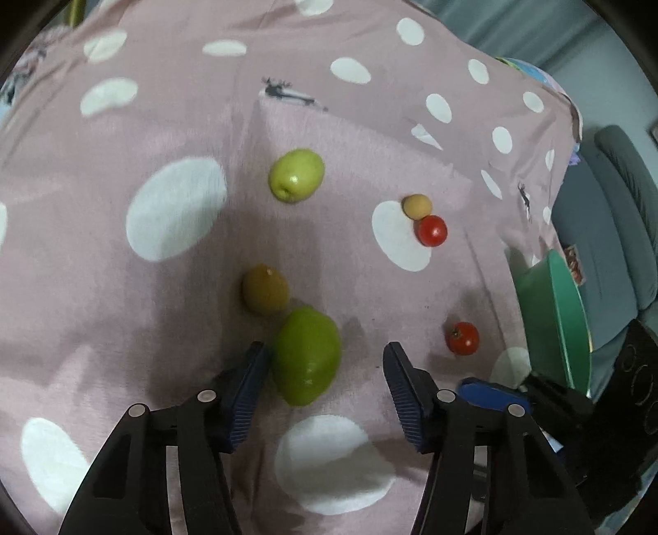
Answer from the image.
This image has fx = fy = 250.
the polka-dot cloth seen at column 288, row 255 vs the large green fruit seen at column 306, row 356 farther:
the polka-dot cloth
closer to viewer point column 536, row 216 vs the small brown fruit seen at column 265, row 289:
the small brown fruit seen at column 265, row 289
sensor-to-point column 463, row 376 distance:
18.7 cm
